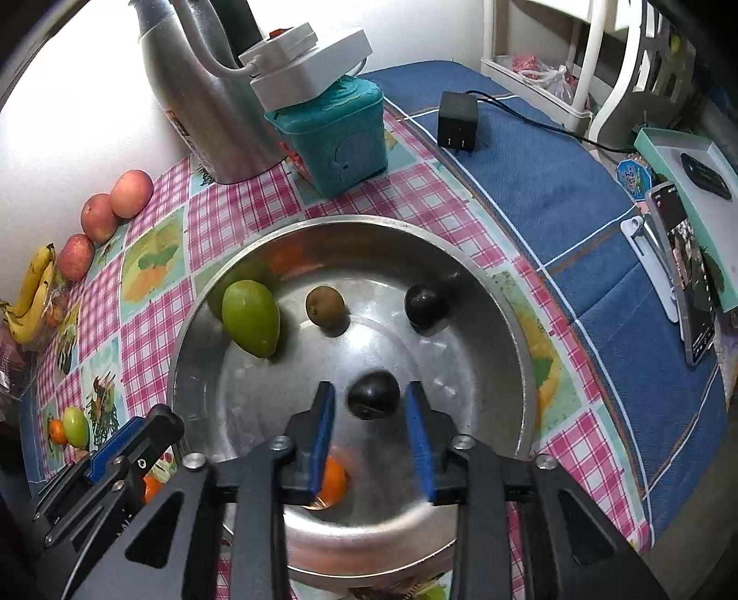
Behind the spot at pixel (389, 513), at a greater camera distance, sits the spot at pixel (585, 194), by 5.5 cm.
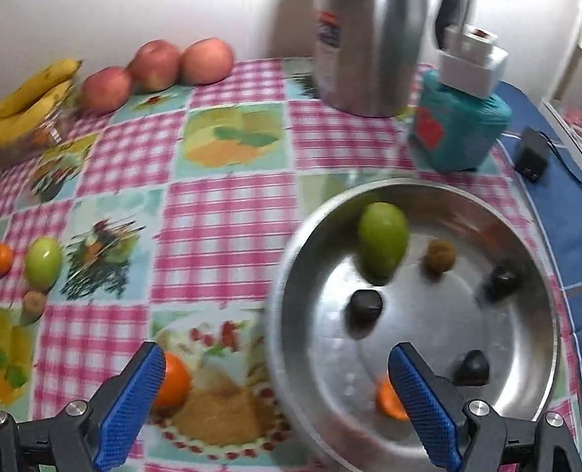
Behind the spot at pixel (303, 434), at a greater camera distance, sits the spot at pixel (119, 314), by 6.9 cm.
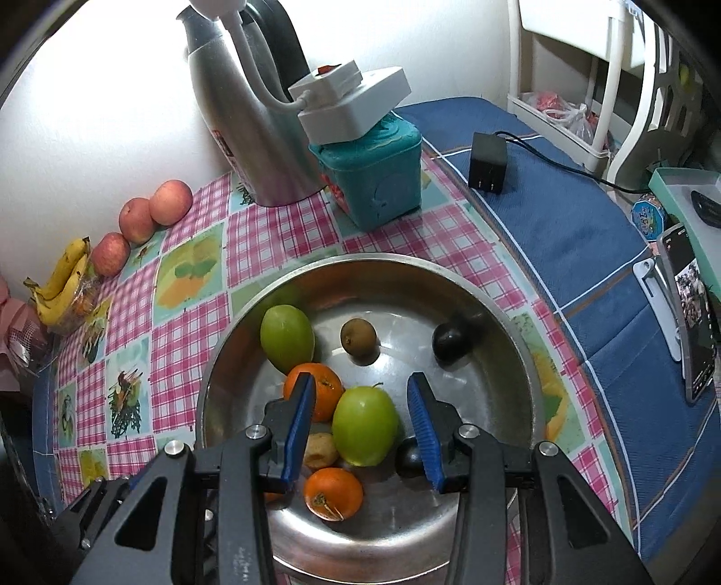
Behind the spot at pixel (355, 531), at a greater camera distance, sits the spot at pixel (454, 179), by 12.0 cm.
